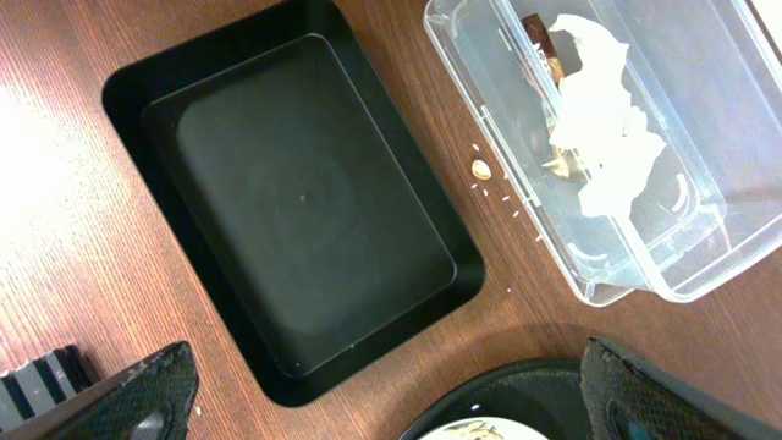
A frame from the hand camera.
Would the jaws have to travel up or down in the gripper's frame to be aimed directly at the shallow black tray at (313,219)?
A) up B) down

B

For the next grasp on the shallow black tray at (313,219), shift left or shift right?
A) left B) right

A

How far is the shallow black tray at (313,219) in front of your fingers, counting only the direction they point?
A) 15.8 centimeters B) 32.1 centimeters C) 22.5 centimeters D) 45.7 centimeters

C

